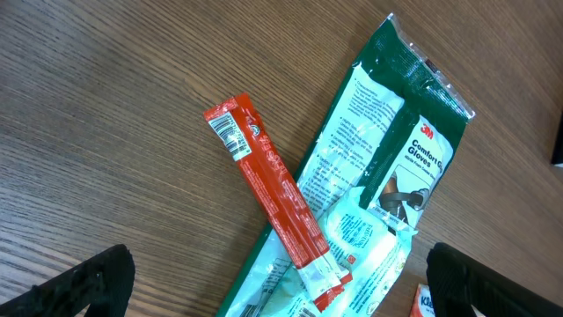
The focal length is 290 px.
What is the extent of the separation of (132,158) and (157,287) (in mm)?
88

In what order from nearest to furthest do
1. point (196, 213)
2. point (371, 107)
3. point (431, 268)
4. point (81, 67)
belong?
1. point (431, 268)
2. point (81, 67)
3. point (196, 213)
4. point (371, 107)

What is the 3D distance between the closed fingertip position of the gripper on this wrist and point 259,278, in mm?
126

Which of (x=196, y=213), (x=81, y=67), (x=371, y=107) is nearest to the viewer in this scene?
(x=81, y=67)

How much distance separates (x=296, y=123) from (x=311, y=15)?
81 mm

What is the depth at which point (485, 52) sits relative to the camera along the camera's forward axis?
0.924 ft

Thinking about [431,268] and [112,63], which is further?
[112,63]

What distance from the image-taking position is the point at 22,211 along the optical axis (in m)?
0.161

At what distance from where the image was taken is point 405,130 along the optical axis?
236 mm

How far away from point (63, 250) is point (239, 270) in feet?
0.366

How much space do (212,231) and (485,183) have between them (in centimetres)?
28.5

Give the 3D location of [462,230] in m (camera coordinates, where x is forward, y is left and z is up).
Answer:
(0.296, -0.188, -0.074)

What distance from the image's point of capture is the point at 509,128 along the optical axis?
307mm

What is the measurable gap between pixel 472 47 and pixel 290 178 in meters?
0.231

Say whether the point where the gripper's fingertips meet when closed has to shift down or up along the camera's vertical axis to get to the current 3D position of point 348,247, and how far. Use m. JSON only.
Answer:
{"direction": "down", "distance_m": 0.029}

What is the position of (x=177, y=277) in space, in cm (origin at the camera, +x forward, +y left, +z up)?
(19.6, 7.3, -8.2)

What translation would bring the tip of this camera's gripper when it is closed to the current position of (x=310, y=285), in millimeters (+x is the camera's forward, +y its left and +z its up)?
(96, -20, -51)

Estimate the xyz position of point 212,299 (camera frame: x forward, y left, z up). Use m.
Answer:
(0.206, 0.051, -0.102)

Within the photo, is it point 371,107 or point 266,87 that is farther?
point 371,107

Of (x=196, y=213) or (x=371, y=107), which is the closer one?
(x=196, y=213)

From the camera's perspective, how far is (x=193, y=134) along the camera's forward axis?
18.9 cm

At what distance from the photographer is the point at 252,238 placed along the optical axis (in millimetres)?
212

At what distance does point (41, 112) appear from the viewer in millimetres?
159

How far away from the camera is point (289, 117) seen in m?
0.213

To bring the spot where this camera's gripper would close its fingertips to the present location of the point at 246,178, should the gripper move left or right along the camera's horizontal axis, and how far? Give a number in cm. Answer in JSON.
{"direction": "left", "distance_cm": 2.3}

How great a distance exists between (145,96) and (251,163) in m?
0.078

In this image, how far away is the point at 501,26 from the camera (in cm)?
28.7
